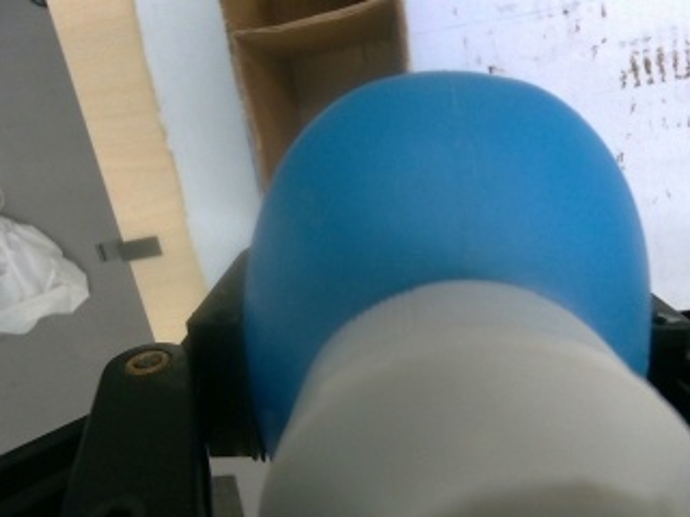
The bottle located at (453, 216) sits 0.077 meters from the camera.
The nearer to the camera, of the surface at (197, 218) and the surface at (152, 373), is the surface at (152, 373).
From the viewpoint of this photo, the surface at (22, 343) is 1.294 meters away.
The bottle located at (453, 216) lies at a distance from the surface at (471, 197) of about 0.005 meters.
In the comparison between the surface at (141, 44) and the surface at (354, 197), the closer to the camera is the surface at (354, 197).
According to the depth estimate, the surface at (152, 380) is 0.082 meters from the camera.
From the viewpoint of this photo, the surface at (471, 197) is 0.077 meters away.
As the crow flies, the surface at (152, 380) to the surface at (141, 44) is 0.445 meters.
